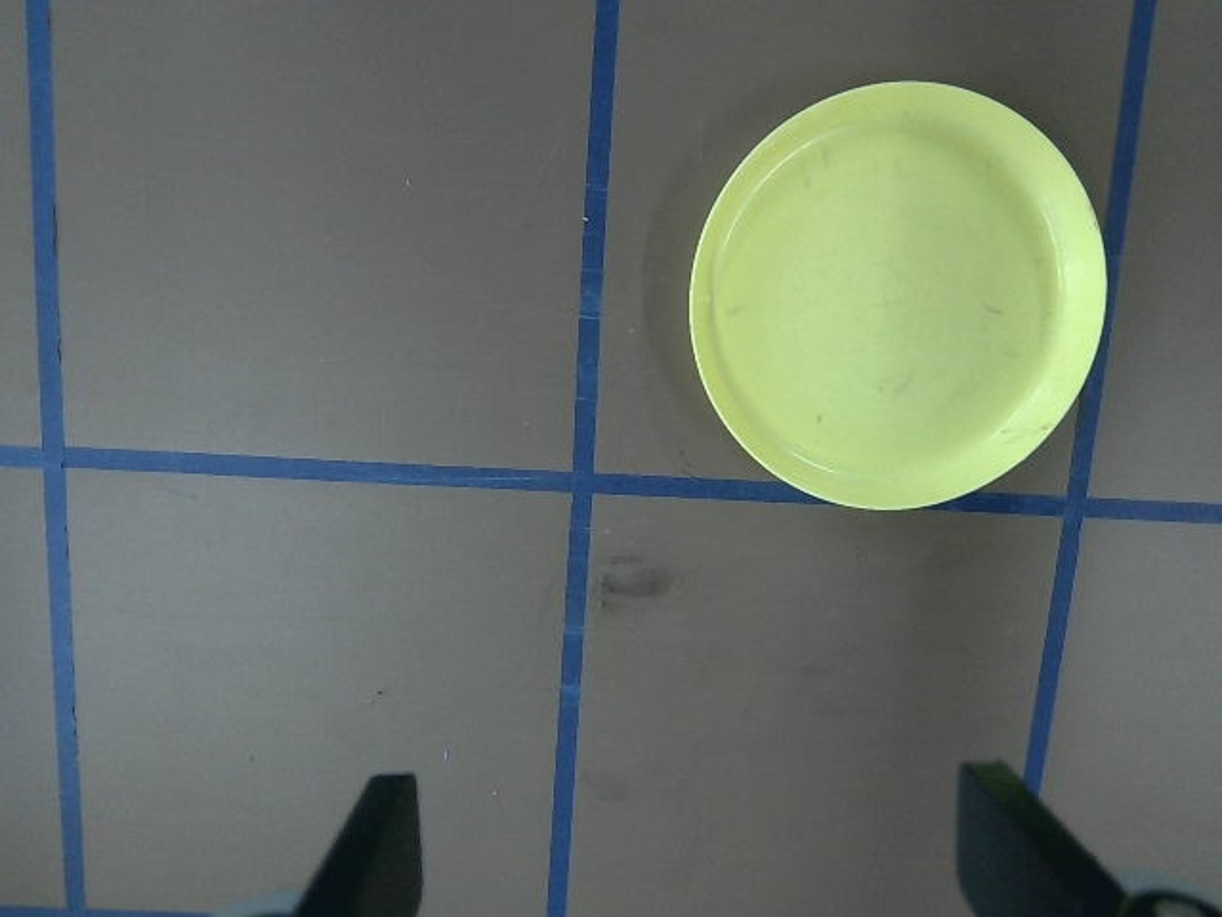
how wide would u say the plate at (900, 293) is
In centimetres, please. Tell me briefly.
Edge to edge, the plate at (900, 293) spans 18.6 centimetres.

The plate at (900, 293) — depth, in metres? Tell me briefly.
From the lens, the plate at (900, 293) is about 0.401 metres away.

